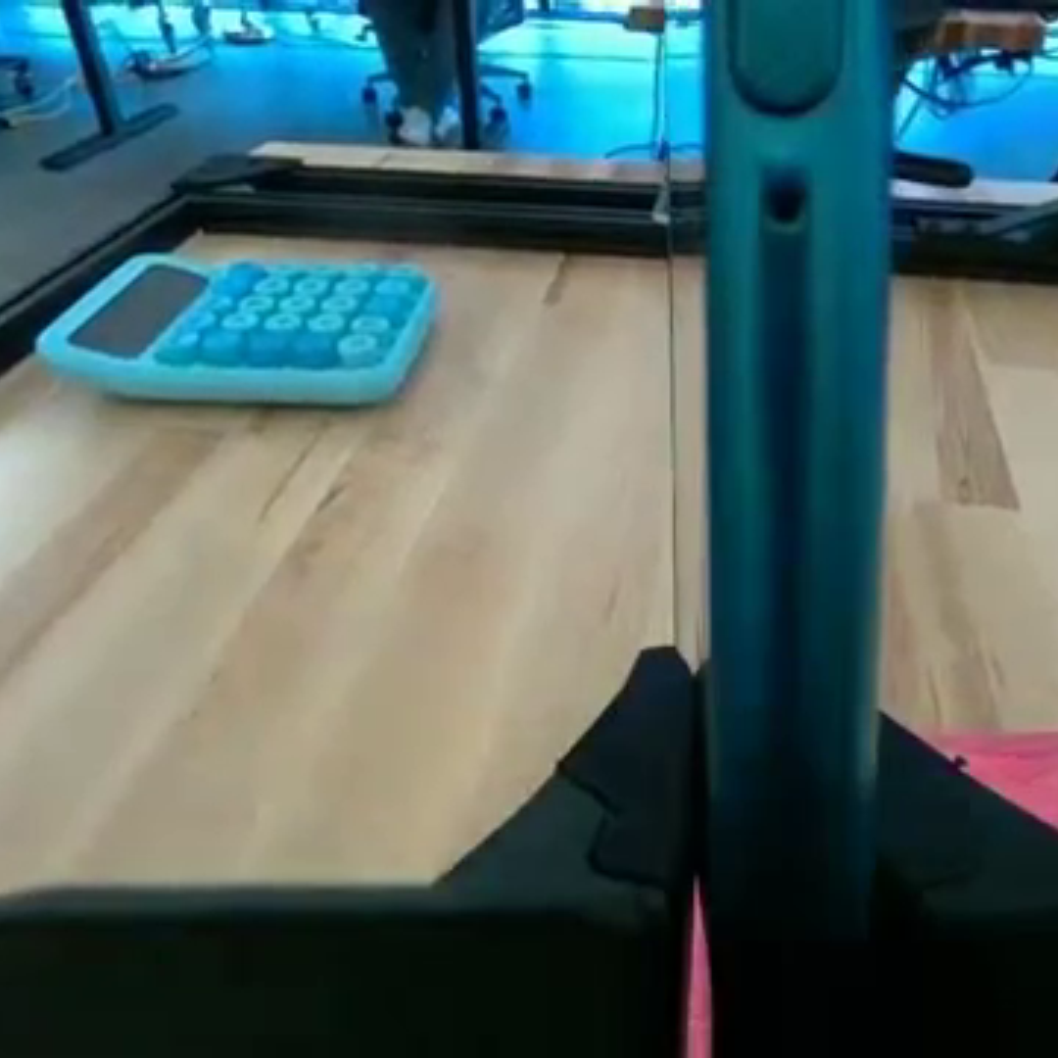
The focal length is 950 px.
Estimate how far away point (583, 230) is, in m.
0.552
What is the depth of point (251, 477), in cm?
37.3
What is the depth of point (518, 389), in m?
0.430
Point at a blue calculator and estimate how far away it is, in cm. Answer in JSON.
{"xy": [260, 333], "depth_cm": 41.1}
